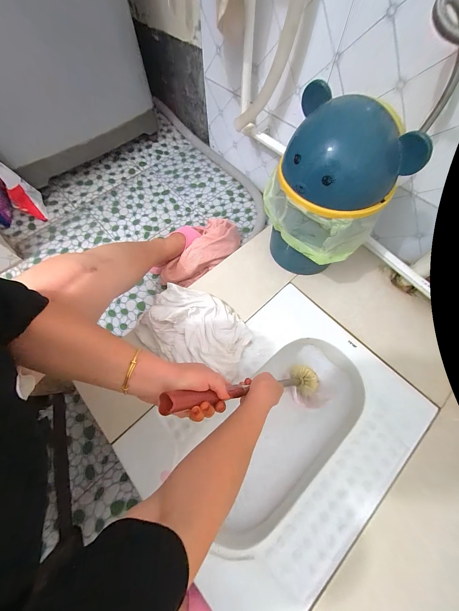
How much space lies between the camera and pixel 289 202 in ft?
1.488

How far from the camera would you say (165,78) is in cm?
94.2

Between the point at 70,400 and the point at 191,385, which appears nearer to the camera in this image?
the point at 191,385

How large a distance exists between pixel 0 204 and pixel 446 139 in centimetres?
127.0

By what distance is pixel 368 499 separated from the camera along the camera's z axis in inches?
17.29

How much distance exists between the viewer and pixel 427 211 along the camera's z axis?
1.766 ft

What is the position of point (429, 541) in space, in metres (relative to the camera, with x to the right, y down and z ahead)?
(0.378, 0.447, 0.427)

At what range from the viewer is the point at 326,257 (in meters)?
0.490

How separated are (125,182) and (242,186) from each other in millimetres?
476

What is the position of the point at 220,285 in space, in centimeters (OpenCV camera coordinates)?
(-2.5, -5.7, 64.1)

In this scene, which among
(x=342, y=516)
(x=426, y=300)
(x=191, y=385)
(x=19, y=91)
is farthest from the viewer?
(x=19, y=91)

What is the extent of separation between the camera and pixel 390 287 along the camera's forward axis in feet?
2.088

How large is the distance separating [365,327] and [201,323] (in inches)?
16.75

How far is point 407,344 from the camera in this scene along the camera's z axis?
56.7 cm

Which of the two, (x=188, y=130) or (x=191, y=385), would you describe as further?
(x=188, y=130)

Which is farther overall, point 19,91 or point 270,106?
point 19,91

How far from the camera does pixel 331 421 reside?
56.7 centimetres

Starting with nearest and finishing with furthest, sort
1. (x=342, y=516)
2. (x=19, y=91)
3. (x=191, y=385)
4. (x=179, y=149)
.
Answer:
(x=191, y=385), (x=342, y=516), (x=19, y=91), (x=179, y=149)

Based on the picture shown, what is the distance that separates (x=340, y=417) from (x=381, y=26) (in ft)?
2.682

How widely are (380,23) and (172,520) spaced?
0.831m

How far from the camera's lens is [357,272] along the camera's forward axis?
64.4 cm

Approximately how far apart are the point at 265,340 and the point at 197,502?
377 mm

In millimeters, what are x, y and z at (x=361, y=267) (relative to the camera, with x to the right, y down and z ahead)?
(377, -109, 649)
